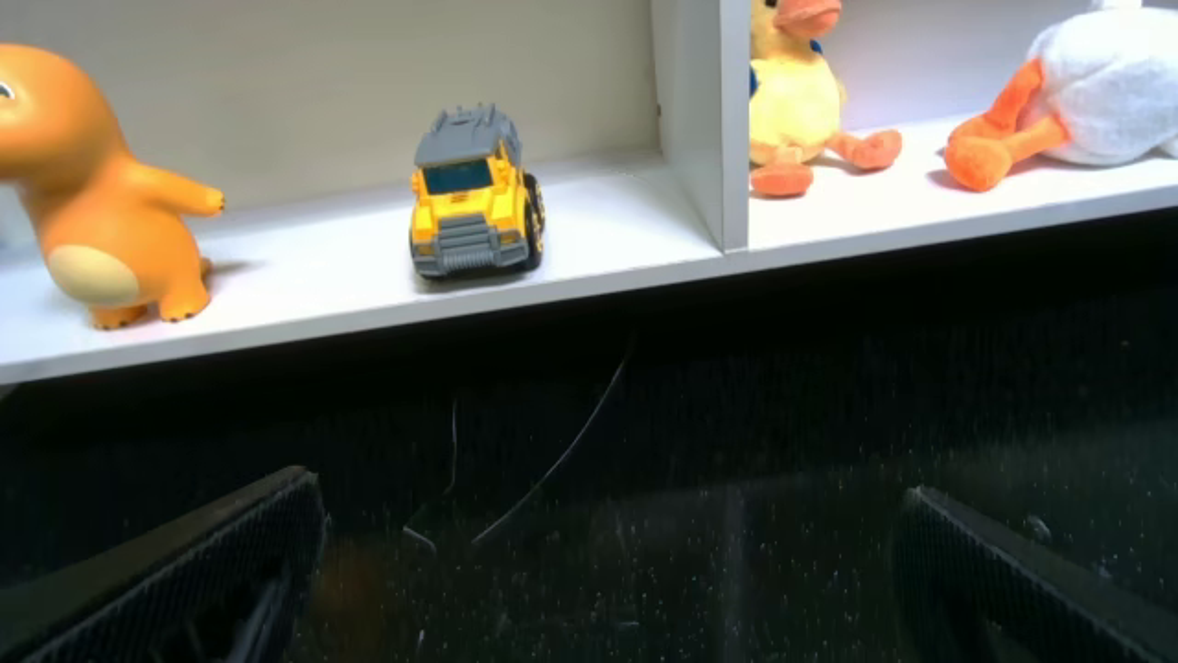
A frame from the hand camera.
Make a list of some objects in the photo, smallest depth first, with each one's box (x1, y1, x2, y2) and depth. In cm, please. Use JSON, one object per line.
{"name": "yellow toy truck", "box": [409, 105, 545, 280], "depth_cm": 27.8}
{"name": "white plush toy", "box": [946, 0, 1178, 192], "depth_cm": 28.7}
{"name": "orange dinosaur toy", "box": [0, 44, 225, 330], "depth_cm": 29.1}
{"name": "yellow duck plush toy", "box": [749, 0, 902, 197], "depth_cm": 33.7}

